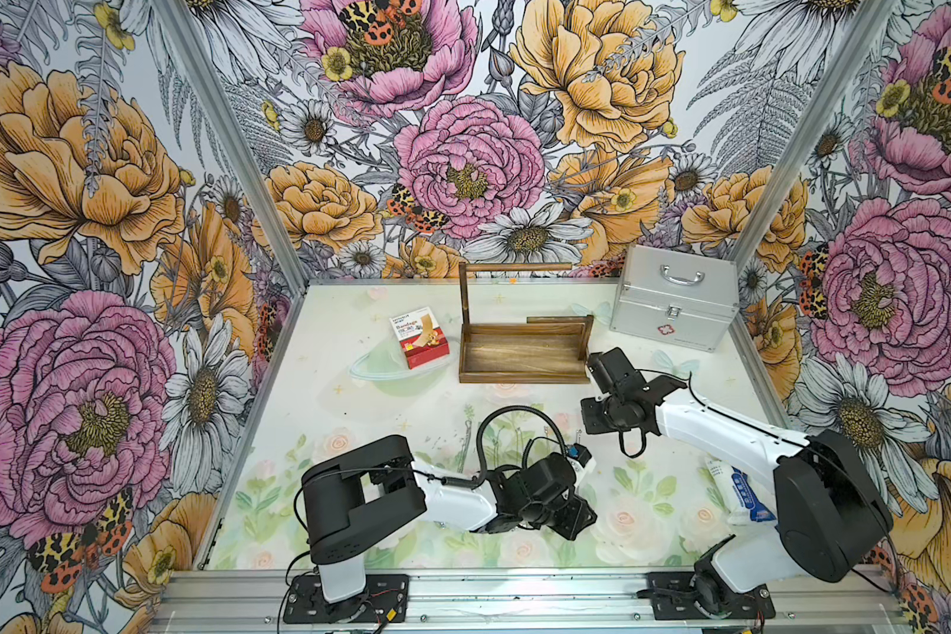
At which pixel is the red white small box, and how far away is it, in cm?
(422, 341), 105.7 cm
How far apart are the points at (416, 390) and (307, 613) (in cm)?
45.2
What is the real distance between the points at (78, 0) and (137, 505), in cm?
73.2
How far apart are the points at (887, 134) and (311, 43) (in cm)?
102.8
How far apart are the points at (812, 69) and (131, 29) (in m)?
1.190
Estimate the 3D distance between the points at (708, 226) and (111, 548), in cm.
134.5
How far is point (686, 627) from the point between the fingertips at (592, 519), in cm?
21.2
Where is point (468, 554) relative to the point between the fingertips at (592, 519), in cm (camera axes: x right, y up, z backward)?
-22.7, -5.9, 1.1
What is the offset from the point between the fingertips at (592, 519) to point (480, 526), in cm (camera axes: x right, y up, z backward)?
-19.8, 7.4, 19.2
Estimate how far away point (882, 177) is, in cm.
77.7
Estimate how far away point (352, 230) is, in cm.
115.1
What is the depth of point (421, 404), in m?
1.016
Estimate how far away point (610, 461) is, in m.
0.925
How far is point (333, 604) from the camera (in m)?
0.629
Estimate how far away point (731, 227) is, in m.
1.155
